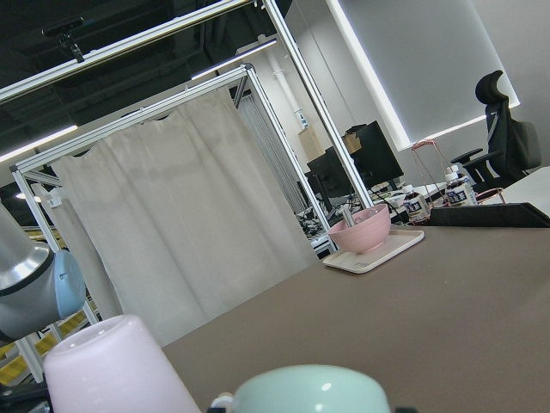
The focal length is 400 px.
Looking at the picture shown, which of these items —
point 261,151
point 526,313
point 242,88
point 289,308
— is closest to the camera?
point 526,313

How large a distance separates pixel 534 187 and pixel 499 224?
62.4 cm

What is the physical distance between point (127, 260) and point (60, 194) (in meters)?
0.470

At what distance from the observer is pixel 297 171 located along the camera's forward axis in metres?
2.013

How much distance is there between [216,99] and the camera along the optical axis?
77.44 inches

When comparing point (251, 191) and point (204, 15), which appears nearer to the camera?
point (204, 15)

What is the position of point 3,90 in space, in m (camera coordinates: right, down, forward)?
(-0.858, -0.359, 1.242)

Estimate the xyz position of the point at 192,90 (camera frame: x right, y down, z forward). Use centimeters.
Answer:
(-40.4, -55.6, 193.0)

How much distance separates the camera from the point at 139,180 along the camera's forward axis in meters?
1.835

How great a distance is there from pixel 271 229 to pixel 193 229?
36.9 cm

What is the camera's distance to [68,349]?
236mm

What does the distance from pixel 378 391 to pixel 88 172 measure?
192.1 centimetres

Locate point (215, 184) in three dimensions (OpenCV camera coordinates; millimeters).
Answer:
(-295, -100, 1924)

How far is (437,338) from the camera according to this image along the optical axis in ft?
1.853

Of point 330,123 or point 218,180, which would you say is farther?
point 218,180

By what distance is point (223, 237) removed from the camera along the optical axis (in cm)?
190.2

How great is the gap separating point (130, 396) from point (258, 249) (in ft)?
5.590

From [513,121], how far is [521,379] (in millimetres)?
2682

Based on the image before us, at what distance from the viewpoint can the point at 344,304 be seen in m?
0.864

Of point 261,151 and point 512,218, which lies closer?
point 512,218

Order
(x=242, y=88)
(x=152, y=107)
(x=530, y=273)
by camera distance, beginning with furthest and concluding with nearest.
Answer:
(x=242, y=88) → (x=152, y=107) → (x=530, y=273)

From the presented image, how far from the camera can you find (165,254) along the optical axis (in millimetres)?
1849

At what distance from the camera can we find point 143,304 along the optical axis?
181.0cm
